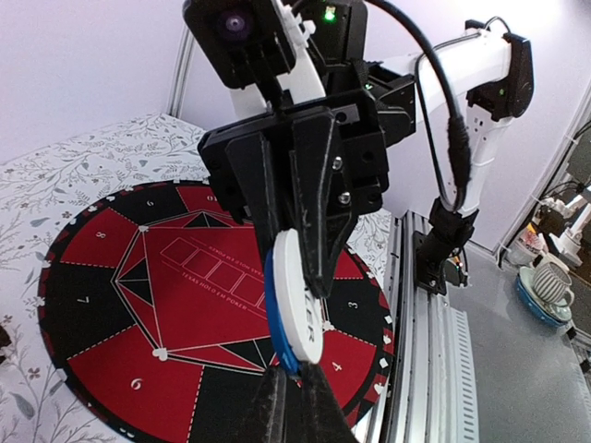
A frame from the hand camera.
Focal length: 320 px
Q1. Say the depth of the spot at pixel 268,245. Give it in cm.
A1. 11.6 centimeters.

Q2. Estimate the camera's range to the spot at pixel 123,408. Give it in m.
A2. 0.218 meters.

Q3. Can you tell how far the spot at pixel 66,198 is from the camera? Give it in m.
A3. 0.411 meters.

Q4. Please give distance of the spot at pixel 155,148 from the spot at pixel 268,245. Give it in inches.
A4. 24.4 inches.

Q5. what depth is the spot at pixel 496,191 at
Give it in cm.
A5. 67.6 centimeters.

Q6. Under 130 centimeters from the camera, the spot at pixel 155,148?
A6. Yes.

